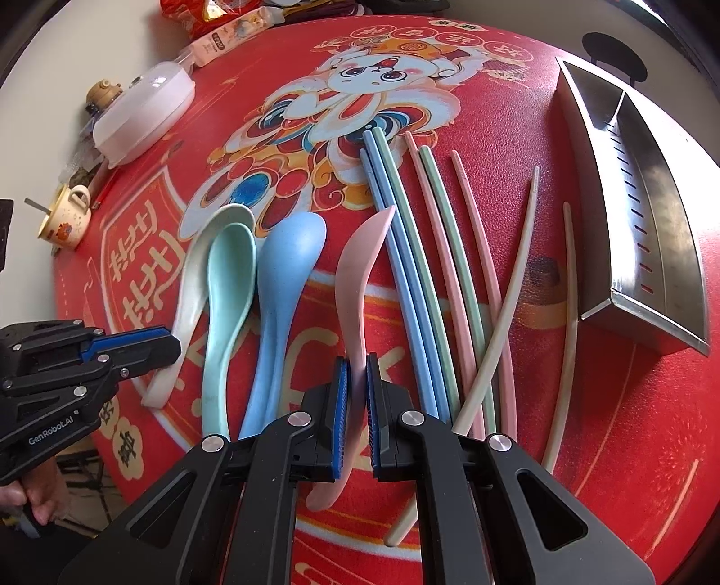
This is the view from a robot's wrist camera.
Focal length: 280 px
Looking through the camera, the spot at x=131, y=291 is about 192 millimeters away.
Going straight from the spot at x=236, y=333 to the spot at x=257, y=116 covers 237 millimeters.
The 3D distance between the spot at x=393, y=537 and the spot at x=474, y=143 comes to 237 millimeters.
